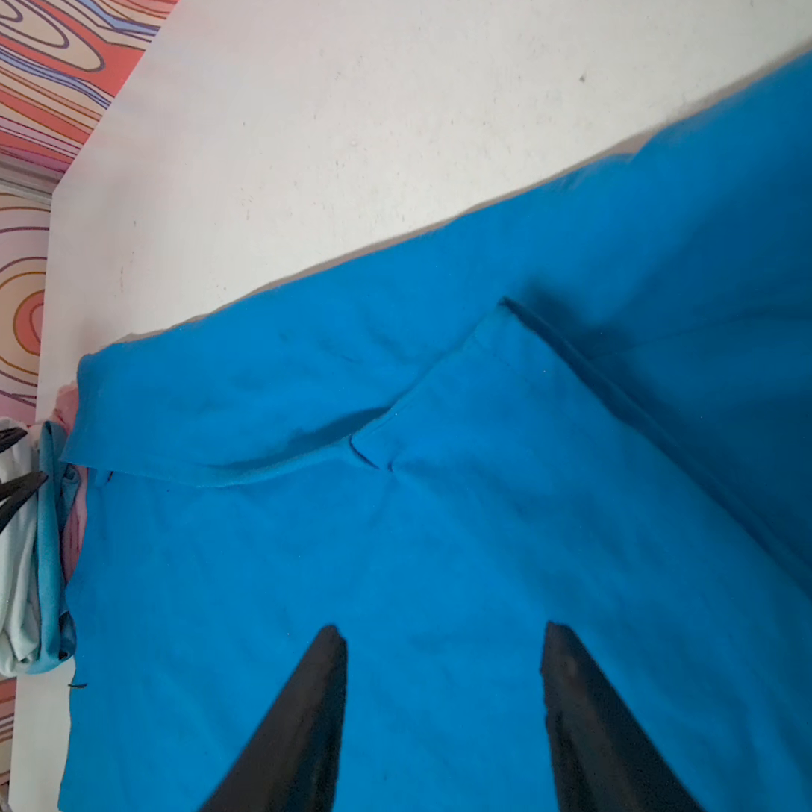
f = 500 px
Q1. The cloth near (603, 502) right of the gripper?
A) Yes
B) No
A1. A

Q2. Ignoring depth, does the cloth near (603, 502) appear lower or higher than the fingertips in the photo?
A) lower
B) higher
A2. B

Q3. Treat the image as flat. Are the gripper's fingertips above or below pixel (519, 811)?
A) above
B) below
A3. A

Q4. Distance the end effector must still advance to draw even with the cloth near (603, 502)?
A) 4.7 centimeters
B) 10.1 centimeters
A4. A

